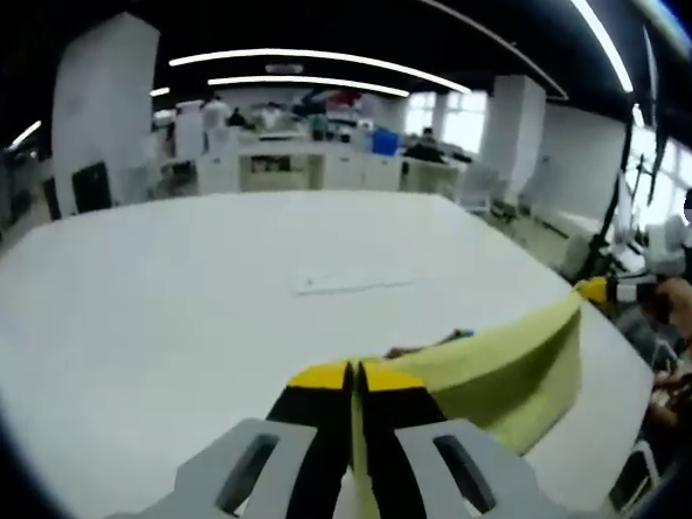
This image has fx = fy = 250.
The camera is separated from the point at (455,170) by 2.4 m.
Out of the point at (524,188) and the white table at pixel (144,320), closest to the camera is the white table at pixel (144,320).
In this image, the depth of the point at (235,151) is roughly 1.8 m.
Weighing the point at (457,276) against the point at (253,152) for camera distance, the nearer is the point at (457,276).
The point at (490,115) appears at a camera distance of 3.5 m.
